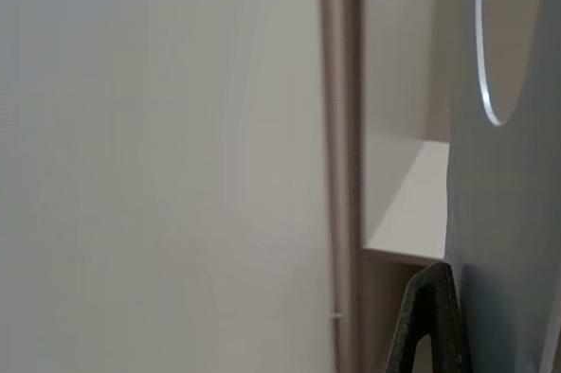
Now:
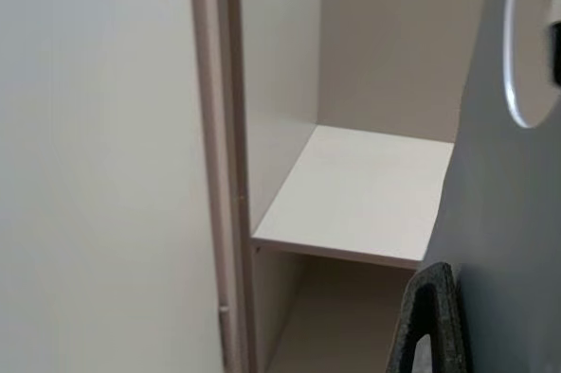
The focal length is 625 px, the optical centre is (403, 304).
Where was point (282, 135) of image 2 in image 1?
[395, 152]
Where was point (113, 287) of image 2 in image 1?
[250, 289]
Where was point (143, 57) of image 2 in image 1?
[281, 80]
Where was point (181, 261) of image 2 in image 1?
[304, 269]
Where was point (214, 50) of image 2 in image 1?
[339, 72]
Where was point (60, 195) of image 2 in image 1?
[214, 205]
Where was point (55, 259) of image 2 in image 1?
[208, 262]
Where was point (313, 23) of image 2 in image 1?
[424, 42]
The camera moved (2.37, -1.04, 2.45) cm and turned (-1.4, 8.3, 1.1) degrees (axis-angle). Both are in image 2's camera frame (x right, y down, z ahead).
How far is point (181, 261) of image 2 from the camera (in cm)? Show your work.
Match in image 1: (304, 269)
Lens distortion: small
With the camera's turn undone = (304, 269) rotated by (1.4, -8.3, -1.1) degrees = (207, 255)
Parallax in x = 207 - 181 = 26 px
Pixels from centre = 207 - 403 = -196 px
Depth = (focal length * move right - pixels from centre * move ahead) / parallax = (625 * 2.37 - (-196) * 2.45) / 26 = (1481.25 - (-480.2)) / 26 = 1961.45 / 26 = 75.4 cm
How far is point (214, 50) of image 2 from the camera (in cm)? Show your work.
Match in image 1: (339, 72)
Lens distortion: small
With the camera's turn undone = (339, 72) rotated by (1.4, -8.3, -1.1) degrees = (240, 50)
Parallax in x = 240 - 214 = 26 px
Pixels from centre = 240 - 403 = -163 px
Depth = (focal length * move right - pixels from centre * move ahead) / parallax = (625 * 2.37 - (-163) * 2.45) / 26 = (1481.25 - (-399.35)) / 26 = 1880.6 / 26 = 72.3 cm
